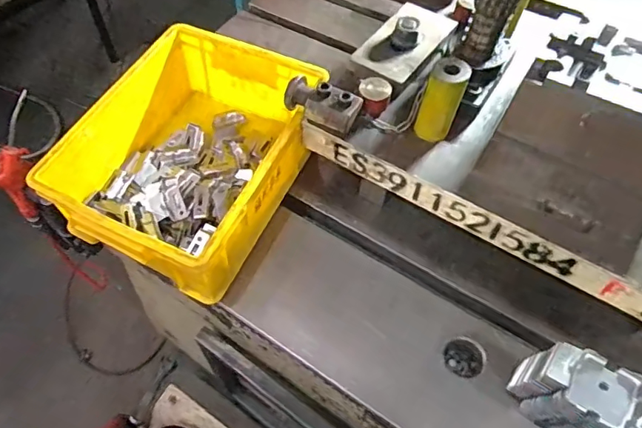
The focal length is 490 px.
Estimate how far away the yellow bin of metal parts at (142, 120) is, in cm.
67.5
